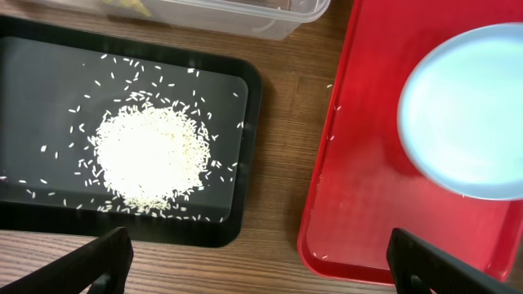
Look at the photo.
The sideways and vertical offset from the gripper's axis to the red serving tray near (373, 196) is 13.7 centimeters to the right and 12.4 centimeters down.
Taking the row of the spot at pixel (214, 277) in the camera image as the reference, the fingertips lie above it.
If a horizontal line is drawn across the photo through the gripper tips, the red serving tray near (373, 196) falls above it.
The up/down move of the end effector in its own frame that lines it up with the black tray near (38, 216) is 10.9 centimeters down.
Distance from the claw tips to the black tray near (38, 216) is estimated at 28.9 centimeters.
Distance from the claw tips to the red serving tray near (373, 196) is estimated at 26.9 centimeters.
